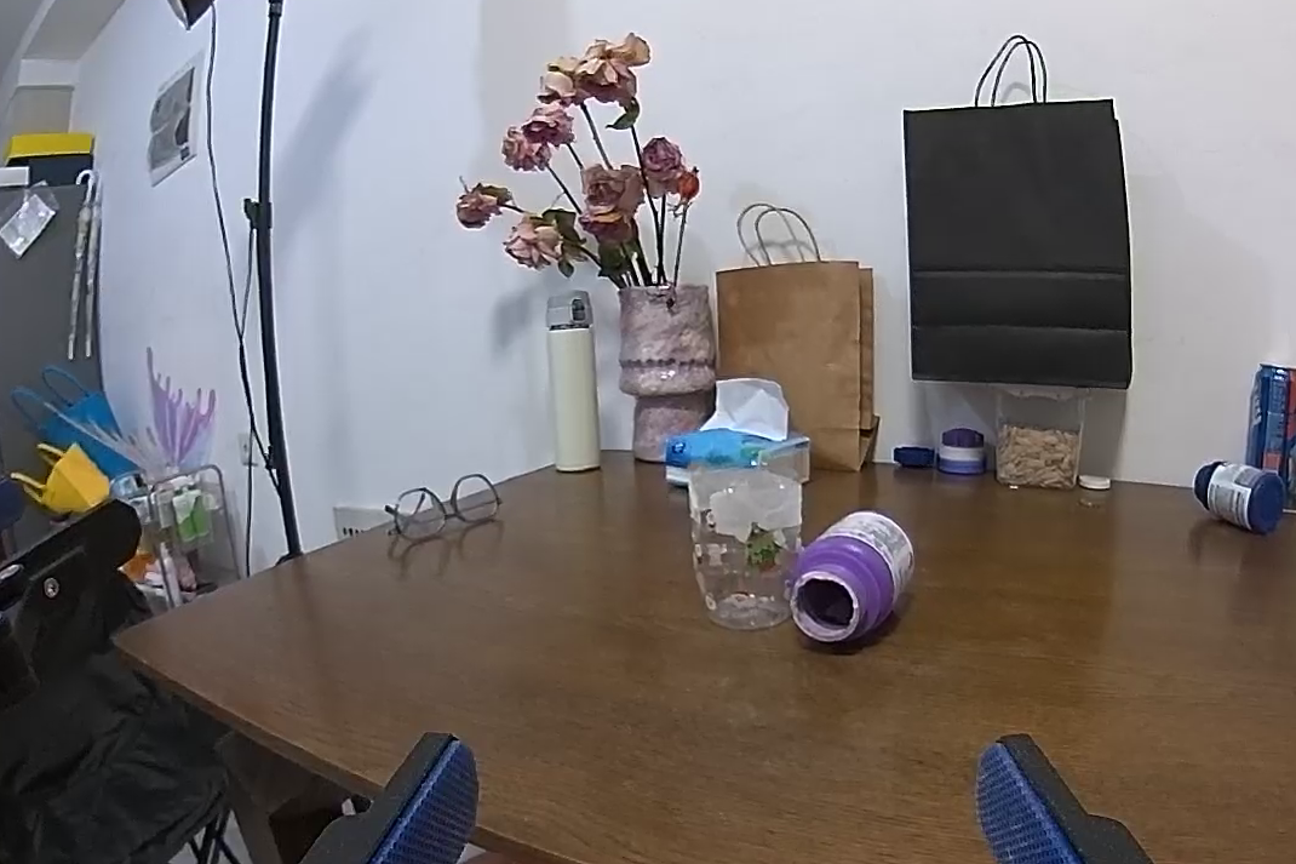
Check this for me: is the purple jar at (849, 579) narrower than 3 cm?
no
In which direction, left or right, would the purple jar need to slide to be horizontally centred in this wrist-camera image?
left
